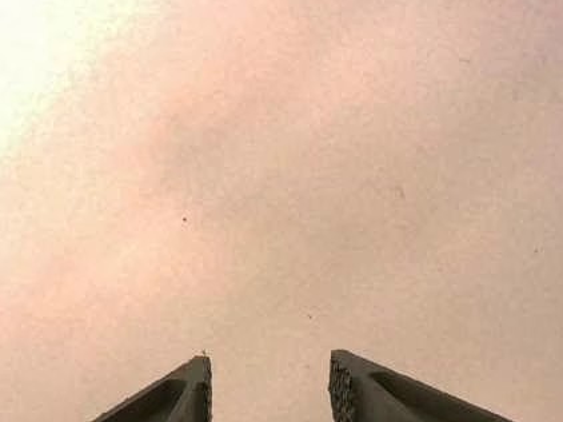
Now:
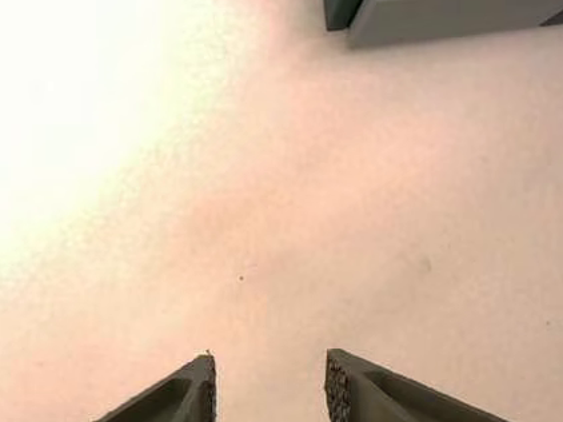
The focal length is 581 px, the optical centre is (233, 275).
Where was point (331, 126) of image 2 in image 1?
[284, 29]
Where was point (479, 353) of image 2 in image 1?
[461, 287]
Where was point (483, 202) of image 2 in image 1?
[467, 114]
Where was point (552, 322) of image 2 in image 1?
[544, 249]
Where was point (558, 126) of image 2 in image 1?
[557, 15]
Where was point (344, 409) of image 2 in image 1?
on the gripper
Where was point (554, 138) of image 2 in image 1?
[552, 30]
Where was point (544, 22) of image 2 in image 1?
out of view
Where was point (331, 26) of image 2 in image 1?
out of view
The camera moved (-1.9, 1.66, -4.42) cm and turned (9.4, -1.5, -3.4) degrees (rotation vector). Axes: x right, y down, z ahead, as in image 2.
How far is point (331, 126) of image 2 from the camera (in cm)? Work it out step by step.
Same point in image 1: (284, 29)
Lens distortion: small
With the camera's turn undone = (284, 29) rotated by (-9.4, 1.5, 3.4) degrees = (307, 138)
Disparity in x = 307 − 331 = -24 px
Pixels from centre = 307 − 233 = 74 px
Depth = (focal length × move right − pixels from centre × move ahead) ÷ disparity = (581 × (-1.9) − 74 × (-4.42)) ÷ (-24) = (-1103.9 − (-327.08)) ÷ (-24) = -776.82 ÷ (-24) = 32.4 cm
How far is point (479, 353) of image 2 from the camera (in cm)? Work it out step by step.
Same point in image 1: (461, 287)
Lens distortion: small
With the camera's turn undone = (461, 287) rotated by (-9.4, 1.5, 3.4) degrees = (479, 399)
Disparity in y = 399 − 353 = 46 px
Pixels from centre = 399 − 275 = 124 px
Depth = (focal length × move down − pixels from centre × move ahead) ÷ disparity = (581 × 1.66 − 124 × (-4.42)) ÷ 46 = (964.46 − (-548.08)) ÷ 46 = 1512.54 ÷ 46 = 32.9 cm
